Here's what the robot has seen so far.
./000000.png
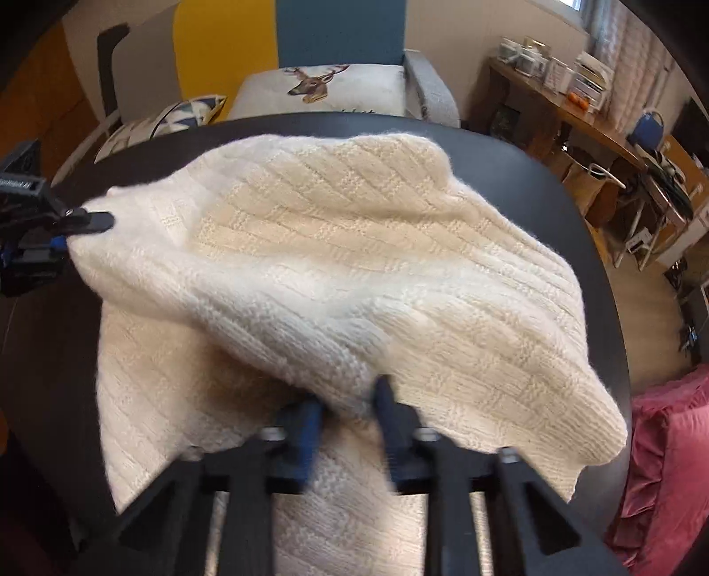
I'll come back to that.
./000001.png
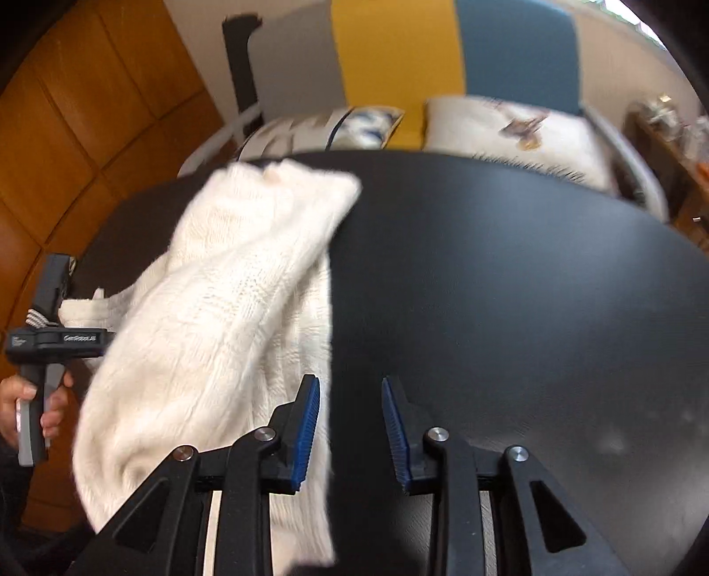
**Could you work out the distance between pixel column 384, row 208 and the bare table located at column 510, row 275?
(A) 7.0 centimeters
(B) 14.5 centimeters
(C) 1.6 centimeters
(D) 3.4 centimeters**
B

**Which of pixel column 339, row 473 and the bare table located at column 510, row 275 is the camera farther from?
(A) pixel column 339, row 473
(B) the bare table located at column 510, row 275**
B

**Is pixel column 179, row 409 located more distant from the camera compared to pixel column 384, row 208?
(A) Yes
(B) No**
B

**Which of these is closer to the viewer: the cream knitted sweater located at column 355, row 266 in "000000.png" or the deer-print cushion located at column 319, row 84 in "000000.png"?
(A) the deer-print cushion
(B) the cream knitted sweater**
B

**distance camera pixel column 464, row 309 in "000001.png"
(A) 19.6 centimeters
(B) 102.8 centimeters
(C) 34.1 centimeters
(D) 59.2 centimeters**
A

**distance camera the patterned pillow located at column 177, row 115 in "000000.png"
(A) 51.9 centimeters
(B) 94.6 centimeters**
A

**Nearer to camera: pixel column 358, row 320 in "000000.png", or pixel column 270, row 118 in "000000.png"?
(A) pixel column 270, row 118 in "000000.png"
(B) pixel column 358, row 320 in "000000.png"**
B

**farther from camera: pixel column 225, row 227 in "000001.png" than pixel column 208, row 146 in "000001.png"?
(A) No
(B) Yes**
A

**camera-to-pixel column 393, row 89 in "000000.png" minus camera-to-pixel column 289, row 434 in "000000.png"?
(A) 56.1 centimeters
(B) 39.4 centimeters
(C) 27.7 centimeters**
B

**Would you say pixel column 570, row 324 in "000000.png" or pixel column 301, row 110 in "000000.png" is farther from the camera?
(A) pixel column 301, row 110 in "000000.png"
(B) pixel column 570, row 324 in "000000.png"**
A

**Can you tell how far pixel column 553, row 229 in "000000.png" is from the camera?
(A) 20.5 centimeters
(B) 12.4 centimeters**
A

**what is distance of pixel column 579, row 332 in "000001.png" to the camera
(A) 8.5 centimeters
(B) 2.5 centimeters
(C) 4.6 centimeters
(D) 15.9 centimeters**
D

